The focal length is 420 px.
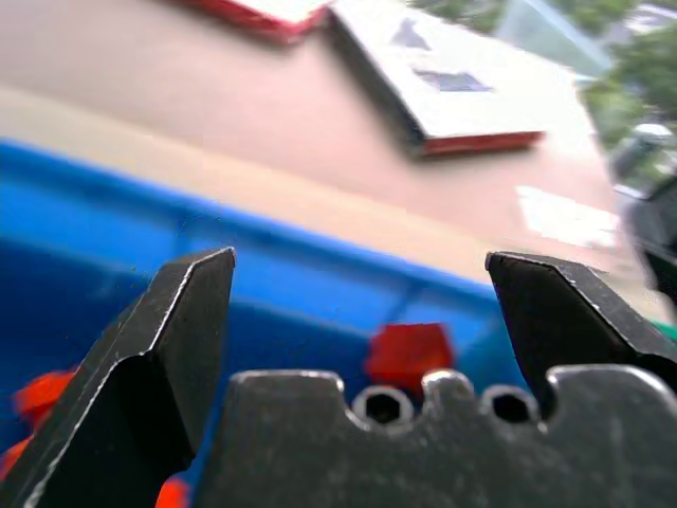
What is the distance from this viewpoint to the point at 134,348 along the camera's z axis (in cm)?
5.7

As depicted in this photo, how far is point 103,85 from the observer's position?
0.257m

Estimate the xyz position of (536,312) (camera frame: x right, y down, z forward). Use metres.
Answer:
(0.039, 0.012, 0.081)

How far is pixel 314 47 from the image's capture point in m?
0.345

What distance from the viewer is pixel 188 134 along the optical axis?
251 mm

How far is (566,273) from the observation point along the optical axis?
7.3 centimetres

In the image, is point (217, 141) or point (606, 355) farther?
point (217, 141)

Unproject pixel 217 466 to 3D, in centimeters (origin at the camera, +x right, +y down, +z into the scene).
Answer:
(-1.2, 2.3, 4.4)

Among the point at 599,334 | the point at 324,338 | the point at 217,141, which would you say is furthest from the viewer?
the point at 217,141

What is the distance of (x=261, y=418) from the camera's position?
5.0cm

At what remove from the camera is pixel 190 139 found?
24.9 centimetres

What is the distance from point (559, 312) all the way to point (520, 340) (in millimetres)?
17

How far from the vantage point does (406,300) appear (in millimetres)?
193

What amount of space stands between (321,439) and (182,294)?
0.112 feet

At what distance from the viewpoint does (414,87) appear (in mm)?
326

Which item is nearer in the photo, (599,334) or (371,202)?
(599,334)

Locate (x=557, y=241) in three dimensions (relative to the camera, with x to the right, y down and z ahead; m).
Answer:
(0.159, -0.008, 0.294)

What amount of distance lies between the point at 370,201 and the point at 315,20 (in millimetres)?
209

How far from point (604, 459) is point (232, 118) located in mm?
269

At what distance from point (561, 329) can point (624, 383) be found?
2.1 cm

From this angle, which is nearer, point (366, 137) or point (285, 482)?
point (285, 482)

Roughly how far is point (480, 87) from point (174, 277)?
0.360m

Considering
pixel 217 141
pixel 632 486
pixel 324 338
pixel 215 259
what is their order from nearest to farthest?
pixel 632 486, pixel 215 259, pixel 324 338, pixel 217 141
